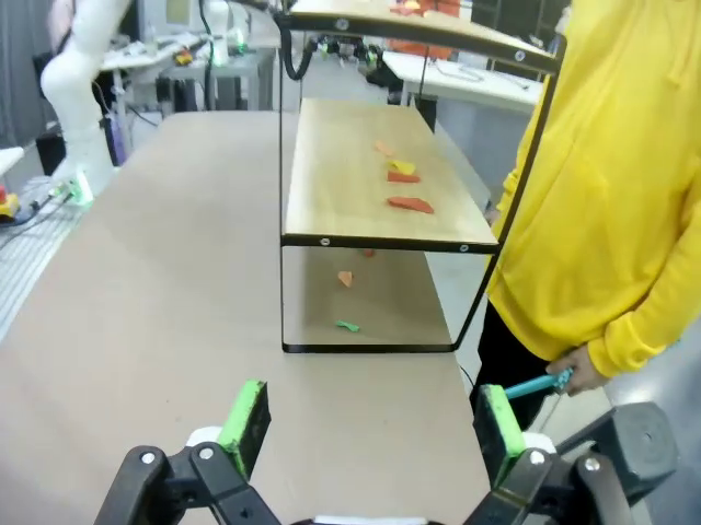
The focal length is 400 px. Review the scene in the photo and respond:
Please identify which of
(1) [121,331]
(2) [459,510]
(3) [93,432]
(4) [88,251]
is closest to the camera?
(2) [459,510]

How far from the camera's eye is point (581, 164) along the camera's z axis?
1.367ft

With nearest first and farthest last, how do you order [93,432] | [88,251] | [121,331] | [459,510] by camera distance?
[459,510]
[93,432]
[121,331]
[88,251]

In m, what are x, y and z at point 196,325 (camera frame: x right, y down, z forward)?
(-0.181, 0.063, 0.474)

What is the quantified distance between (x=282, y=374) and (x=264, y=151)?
604mm

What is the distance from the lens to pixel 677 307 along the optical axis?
1.126ft

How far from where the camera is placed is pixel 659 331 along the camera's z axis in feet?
1.210

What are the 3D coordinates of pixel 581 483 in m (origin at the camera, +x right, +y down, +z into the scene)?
(0.063, 0.055, 0.082)

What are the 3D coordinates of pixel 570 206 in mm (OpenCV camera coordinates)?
(286, -86, 442)

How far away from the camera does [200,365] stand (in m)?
0.424

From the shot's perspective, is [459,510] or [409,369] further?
[409,369]

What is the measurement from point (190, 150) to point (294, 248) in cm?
54.0

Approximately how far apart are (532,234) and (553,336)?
14.8 centimetres

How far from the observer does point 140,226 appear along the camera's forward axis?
2.180 feet

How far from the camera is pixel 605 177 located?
38.8cm

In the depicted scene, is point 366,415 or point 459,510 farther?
point 366,415

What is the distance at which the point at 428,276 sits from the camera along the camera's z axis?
51.7 cm

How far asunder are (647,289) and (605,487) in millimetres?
446

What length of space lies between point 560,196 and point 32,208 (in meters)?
1.226

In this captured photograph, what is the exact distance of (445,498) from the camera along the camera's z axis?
0.296 metres

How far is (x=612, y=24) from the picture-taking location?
1.093ft

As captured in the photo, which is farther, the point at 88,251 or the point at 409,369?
the point at 88,251

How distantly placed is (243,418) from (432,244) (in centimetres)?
26.5
